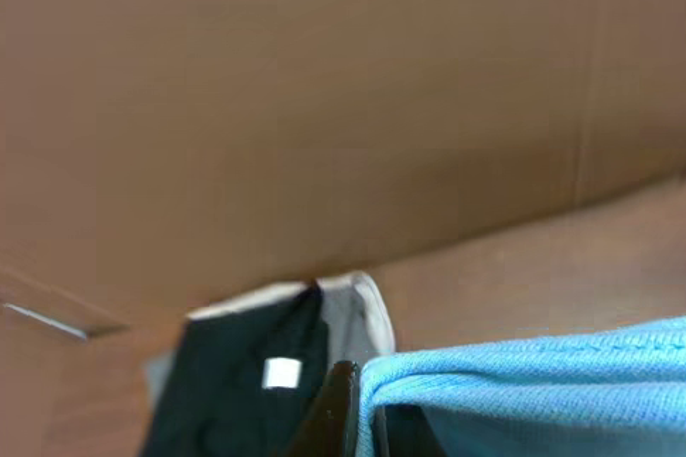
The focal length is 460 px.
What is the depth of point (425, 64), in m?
0.38
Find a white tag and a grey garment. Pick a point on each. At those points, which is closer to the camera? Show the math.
White tag: at (280, 368), depth ~ 42.8 cm
Grey garment: at (350, 343), depth ~ 49.1 cm
Comparison: 42.8 < 49.1
Closer: white tag
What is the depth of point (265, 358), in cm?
44.8
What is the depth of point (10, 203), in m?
0.45
